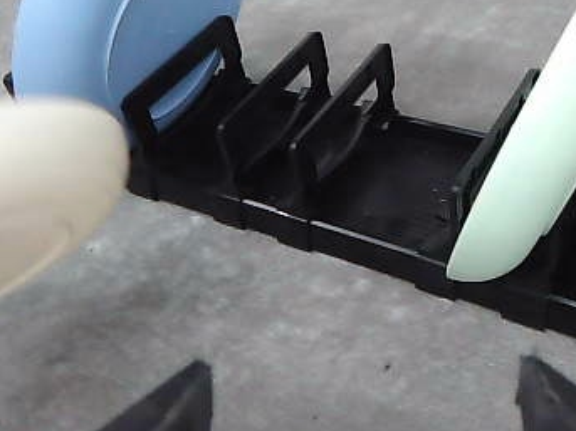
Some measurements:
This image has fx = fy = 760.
Query: Kindly provide the distance between the spot at pixel (175, 292) and the spot at pixel (115, 129). Report lengths in centimetres.
Result: 11.9 centimetres
Query: Kindly provide the distance between the spot at pixel (140, 140) and the spot at pixel (27, 56). Report lengths in centimetres.
Result: 8.7 centimetres
Query: Kindly provide the distance between the spot at pixel (148, 399) and the spot at pixel (37, 41). Report lengths in centimetres.
Result: 33.8 centimetres
Query: How far from the camera would you say the spot at pixel (140, 140) is, in centimetres?
Result: 48.2 centimetres
Query: Check whether the distance from the camera to the spot at pixel (37, 41) is below 30 centimetres. Yes or no?
Result: no
